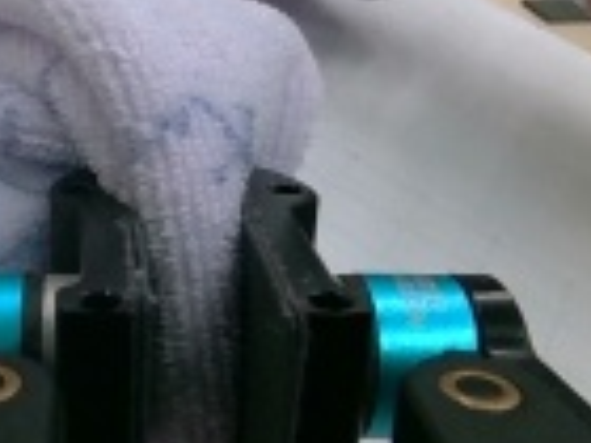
The point at 491,40 or the towel at 35,52, which one's closer?
towel at 35,52
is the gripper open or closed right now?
it's partly closed, with fabric between its jaws.
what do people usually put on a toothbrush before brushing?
toothpaste
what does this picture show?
a black gripper with bright blue parts has a bunched-up piece of pale, fuzzy cloth with bluish marks between its jaws.
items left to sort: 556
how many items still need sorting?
there are 556 items left to sort.
From the camera, how far is the point at 453,377? Use metres. Number only.
0.076
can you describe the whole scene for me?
a pale, textured cloth with some blue markings sits between two black gripper jaws in the foreground. shiny turquoise cylinders and brass-coloured rings can be seen on the gripper's sides. behind it is a plain whitish surface, with a bit of tan and something dark in the top right corner.
